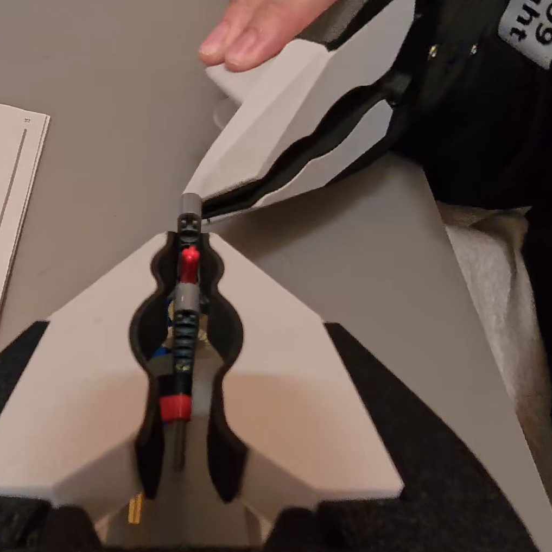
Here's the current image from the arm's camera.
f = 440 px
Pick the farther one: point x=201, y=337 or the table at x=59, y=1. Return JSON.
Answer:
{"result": "table at x=59, y=1"}
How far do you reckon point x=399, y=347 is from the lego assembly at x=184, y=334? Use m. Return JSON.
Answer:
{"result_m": 0.142}
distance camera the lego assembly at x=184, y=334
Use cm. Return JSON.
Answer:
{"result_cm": 12.5}
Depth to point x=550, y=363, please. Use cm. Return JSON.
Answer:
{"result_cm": 34.8}
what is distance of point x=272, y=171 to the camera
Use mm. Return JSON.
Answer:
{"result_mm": 163}
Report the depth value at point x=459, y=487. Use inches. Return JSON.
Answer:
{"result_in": 2.8}
